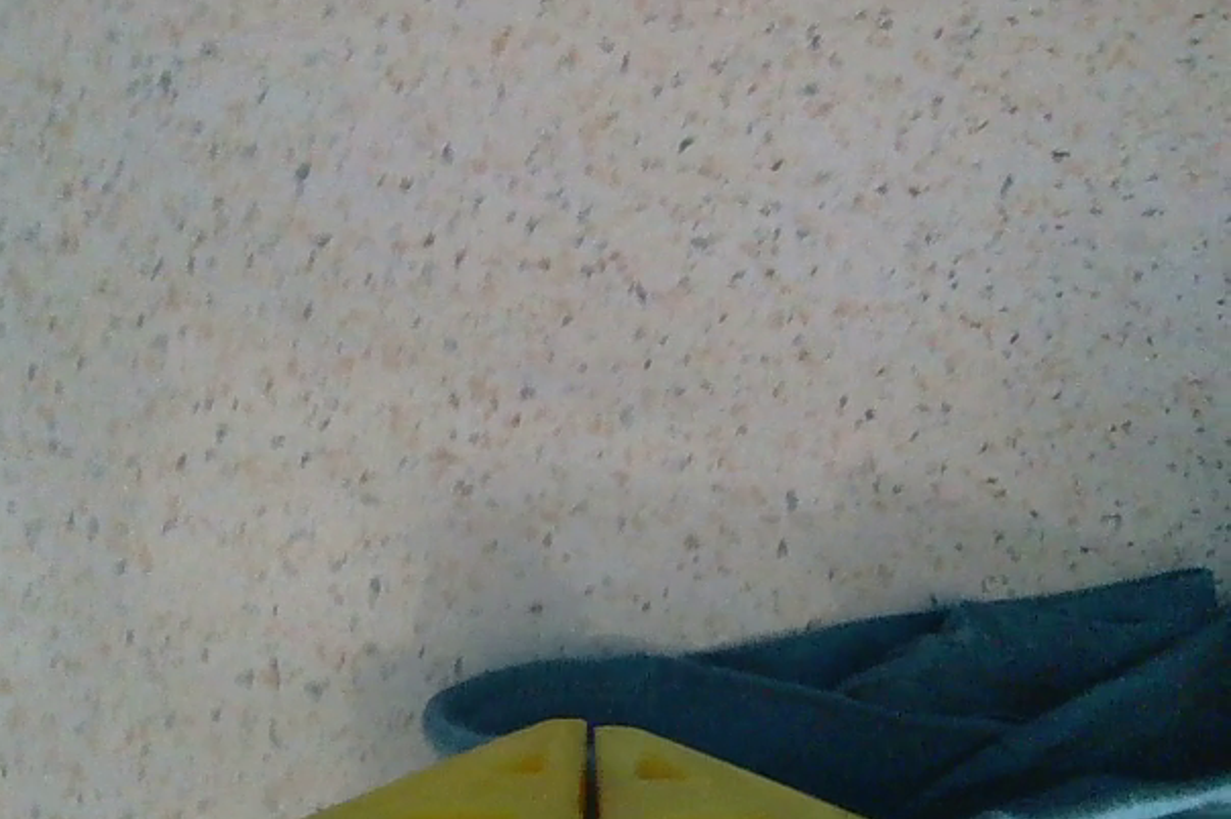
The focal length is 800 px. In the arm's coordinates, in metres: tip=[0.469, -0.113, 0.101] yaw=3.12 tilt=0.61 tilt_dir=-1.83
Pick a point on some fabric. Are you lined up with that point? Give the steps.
Fabric: pixel (916, 720)
Going straight down, the gripper lands at: (529, 675)
Error right in the image ≈ 0.083 m
Error up in the image ≈ -0.009 m
Image right, in the arm's axes = (cos(yaw), sin(yaw)) = (cos(3.12), sin(3.12)) = (-1.000, 0.022)
Image up, in the arm's axes = (-sin(yaw), cos(yaw)) = (-0.022, -1.000)
Move = error right × image right + error up × image up = 0.083 × (-1.000, 0.022) + (-0.009) × (-0.022, -1.000) = (-0.083, 0.011) m
New position = tip + move = (0.469, -0.113) + (-0.083, 0.011) = (0.386, -0.102) m
Distance to move = √((-0.083)² + 0.011²) = 0.084 m
Lined up (within 0.02 m)? 0.084 ≥ 0.02, so no
